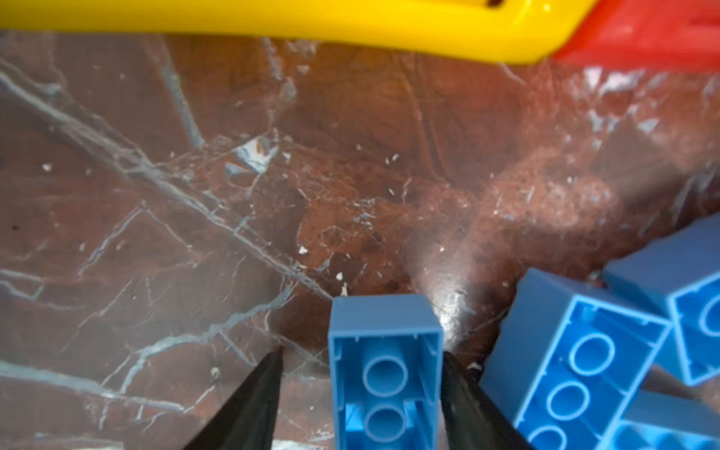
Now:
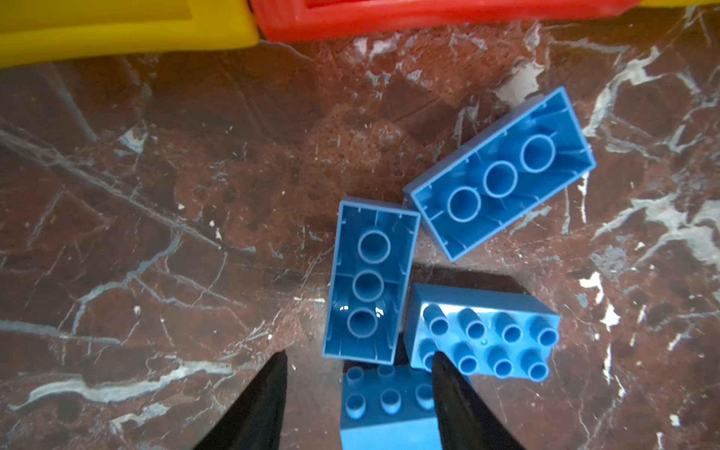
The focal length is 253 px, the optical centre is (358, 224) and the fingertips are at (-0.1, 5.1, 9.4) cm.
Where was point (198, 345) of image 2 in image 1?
[286, 422]
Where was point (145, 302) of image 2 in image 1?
[228, 364]
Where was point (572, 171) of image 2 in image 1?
out of view
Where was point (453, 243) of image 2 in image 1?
[695, 362]
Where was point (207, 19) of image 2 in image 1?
[531, 17]
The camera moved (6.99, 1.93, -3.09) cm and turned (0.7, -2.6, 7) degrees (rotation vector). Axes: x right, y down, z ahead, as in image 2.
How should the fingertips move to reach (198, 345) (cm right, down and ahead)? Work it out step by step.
Match in image 1: (286, 422)
Lens distortion: small
Corrected for the turn = (286, 422) rotated by (-0.7, 2.6, -7) degrees = (322, 432)
Disparity in x = 322 - 198 = 124 px
Pixels from centre = 322 - 358 = -36 px
Depth = (focal length × move right - pixels from centre × move ahead) / disparity = (253 × 6.99 - (-36) × (-3.09)) / 124 = (1768.47 - 111.24) / 124 = 1657.23 / 124 = 13.4 cm
Right of the camera ≈ -8.5 cm
Down from the camera ≈ 6.0 cm
Offset = (right, down, depth) - fingertips = (-8.5, 6.0, 13.4) - (-0.1, 5.1, 9.4) = (-8.4, 0.9, 4.0) cm
Between the fingers? no
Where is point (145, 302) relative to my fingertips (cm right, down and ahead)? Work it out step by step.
Match in image 1: (228, 364)
Lens distortion: small
Corrected for the turn = (228, 364) rotated by (-0.7, 2.6, -7) degrees = (259, 379)
Disparity in x = 259 - 145 = 114 px
Pixels from centre = 259 - 358 = -99 px
Depth = (focal length × move right - pixels from centre × move ahead) / disparity = (253 × 6.99 - (-99) × (-3.09)) / 114 = (1768.47 - 305.91) / 114 = 1462.56 / 114 = 12.8 cm
Right of the camera ≈ -10.8 cm
Down from the camera ≈ 3.7 cm
Offset = (right, down, depth) - fingertips = (-10.8, 3.7, 12.8) - (-0.1, 5.1, 9.4) = (-10.7, -1.4, 3.4) cm
Between the fingers? no
